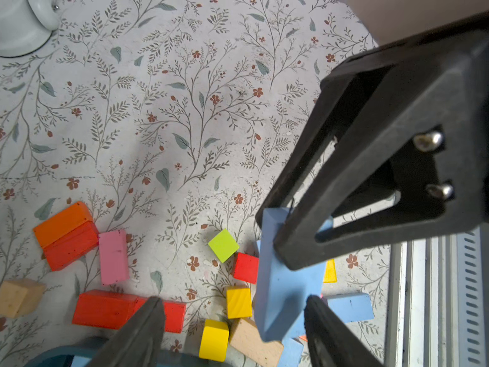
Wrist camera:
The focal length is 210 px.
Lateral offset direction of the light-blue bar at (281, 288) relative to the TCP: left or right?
Right, as far as I can tell.
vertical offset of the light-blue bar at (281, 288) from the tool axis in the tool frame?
It's 0.009 metres up.
